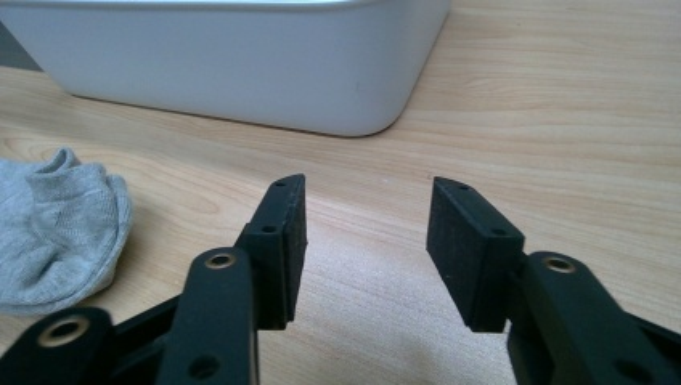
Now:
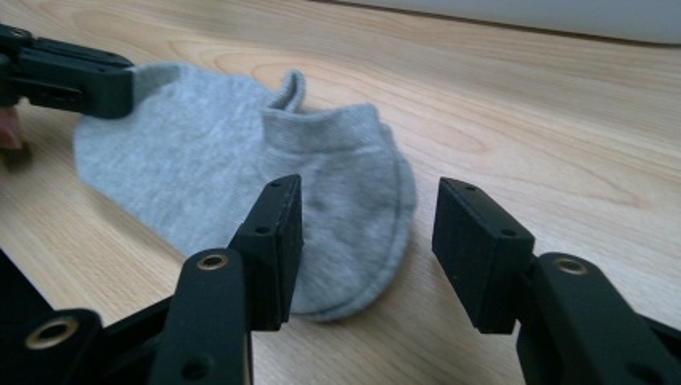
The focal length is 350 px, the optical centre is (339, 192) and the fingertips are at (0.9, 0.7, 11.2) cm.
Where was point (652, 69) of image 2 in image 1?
[335, 152]
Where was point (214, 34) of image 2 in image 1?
[49, 132]
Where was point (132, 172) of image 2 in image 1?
out of view
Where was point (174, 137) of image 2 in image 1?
out of view
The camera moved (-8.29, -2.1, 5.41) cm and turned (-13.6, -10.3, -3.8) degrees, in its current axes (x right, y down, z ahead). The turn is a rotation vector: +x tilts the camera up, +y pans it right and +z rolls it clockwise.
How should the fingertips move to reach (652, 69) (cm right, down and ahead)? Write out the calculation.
Match in image 1: (335, 152)
Lens distortion: small
Corrected for the turn = (335, 152) rotated by (13.6, 10.3, 3.8) degrees = (406, 64)
Disparity in x = 406 - 652 = -246 px
Pixels from centre = 406 - 339 = 67 px
Depth = (focal length × move right - pixels from centre × move ahead) / disparity = (350 × (-8.29) - 67 × 5.41) / (-246) = (-2901.5 - 362.47) / (-246) = -3263.97 / (-246) = 13.3 cm
Right of the camera = (x - centre x) × depth / focal length = (652 - 339) × 13.3 / 350 = 11.9 cm
Down from the camera = (y - centre y) × depth / focal length = (69 - 192) × 13.3 / 350 = -4.7 cm
Offset = (right, down, depth) - fingertips = (11.9, -4.7, 13.3) - (0.9, 0.7, 11.2) = (11.0, -5.4, 2.1) cm
Would the fingertips close on that exact spot? no
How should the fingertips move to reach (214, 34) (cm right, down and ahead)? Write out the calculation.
Match in image 1: (49, 132)
Lens distortion: small
Corrected for the turn = (49, 132) rotated by (13.6, 10.3, 3.8) degrees = (133, 38)
Disparity in x = 133 - 214 = -81 px
Pixels from centre = 133 - 339 = -206 px
Depth = (focal length × move right - pixels from centre × move ahead) / disparity = (350 × (-8.29) - (-206) × 5.41) / (-81) = (-2901.5 - (-1114.46)) / (-81) = -1787.04 / (-81) = 22.1 cm
Right of the camera = (x - centre x) × depth / focal length = (214 - 339) × 22.1 / 350 = -7.9 cm
Down from the camera = (y - centre y) × depth / focal length = (34 - 192) × 22.1 / 350 = -10.0 cm
Offset = (right, down, depth) - fingertips = (-7.9, -10.0, 22.1) - (0.9, 0.7, 11.2) = (-8.8, -10.7, 10.9) cm
Would the fingertips close on that exact spot? no
